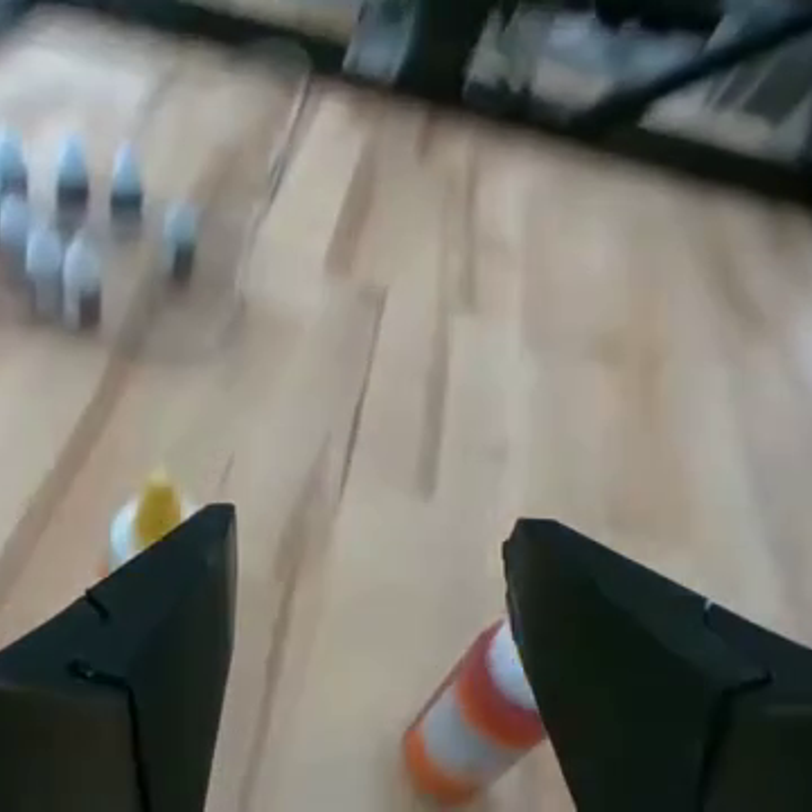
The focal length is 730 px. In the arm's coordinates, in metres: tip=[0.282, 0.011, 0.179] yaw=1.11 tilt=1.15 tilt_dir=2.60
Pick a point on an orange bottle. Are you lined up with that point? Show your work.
Orange bottle: at (477, 711)
Going straight down, the gripper lands: below the picture
Gap right in the picture ~ 0.065 m
Gap up in the picture ~ 0.032 m
Picture right, in the arm's axes = (cos(yaw), sin(yaw)) = (cos(1.11), sin(1.11)) = (0.445, 0.896)
Picture up, in the arm's axes = (-sin(yaw), cos(yaw)) = (-0.896, 0.445)
Move = gap right * picture right + gap up * picture up = 0.065 * (0.445, 0.896) + 0.032 * (-0.896, 0.445) = (0.000, 0.072) m
New position = tip + move = (0.282, 0.011) + (0.000, 0.072) = (0.282, 0.083) m
Distance to move = sqrt(0.000**2 + 0.072**2) = 0.072 m
Lined up (within 0.02 m)? 0.072 >= 0.02, so no
